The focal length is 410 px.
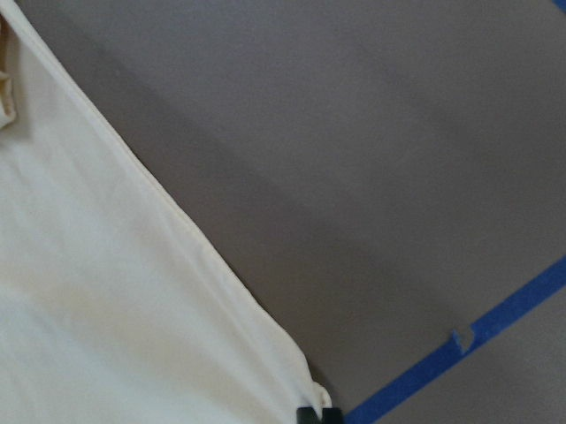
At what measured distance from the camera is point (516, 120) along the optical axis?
0.584 feet

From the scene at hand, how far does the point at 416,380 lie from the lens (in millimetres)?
184

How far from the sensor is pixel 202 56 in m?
0.200

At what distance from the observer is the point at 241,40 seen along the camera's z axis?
0.647 feet

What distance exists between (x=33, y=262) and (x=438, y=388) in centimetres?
20.8

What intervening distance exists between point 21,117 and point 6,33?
0.146 ft

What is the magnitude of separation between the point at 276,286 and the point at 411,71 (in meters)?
0.117

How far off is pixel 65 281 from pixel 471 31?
228mm

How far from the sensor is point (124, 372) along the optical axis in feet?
0.661

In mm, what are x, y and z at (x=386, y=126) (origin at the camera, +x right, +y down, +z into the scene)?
(46, -38, 187)

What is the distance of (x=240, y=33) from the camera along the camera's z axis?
0.197 meters

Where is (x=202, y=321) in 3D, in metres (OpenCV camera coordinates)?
(-0.038, 0.052, 0.192)

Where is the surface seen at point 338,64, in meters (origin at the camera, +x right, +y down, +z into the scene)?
(0.025, -0.068, 0.190)

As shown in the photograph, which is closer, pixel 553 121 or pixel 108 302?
pixel 553 121

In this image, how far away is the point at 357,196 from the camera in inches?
7.42

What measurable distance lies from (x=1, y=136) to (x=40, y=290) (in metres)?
0.085

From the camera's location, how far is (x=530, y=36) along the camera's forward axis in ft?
0.581

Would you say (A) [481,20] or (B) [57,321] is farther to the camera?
(B) [57,321]

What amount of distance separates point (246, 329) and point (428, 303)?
83 millimetres

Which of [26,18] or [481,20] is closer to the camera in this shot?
[481,20]

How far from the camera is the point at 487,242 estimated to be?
0.180 meters
